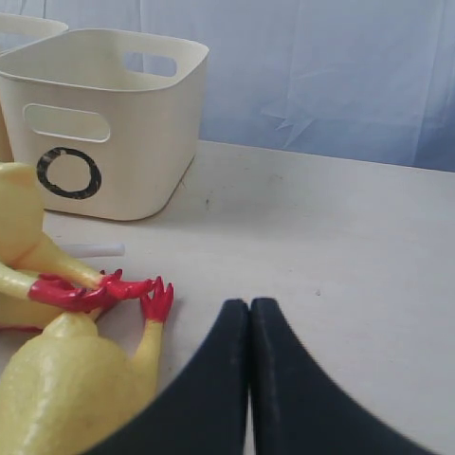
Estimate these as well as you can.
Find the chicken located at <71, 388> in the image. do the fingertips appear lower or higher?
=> higher
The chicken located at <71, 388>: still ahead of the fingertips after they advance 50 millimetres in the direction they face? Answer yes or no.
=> yes
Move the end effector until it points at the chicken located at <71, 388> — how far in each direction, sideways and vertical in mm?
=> left by 86 millimetres; down by 91 millimetres
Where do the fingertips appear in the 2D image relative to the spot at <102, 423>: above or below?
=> above
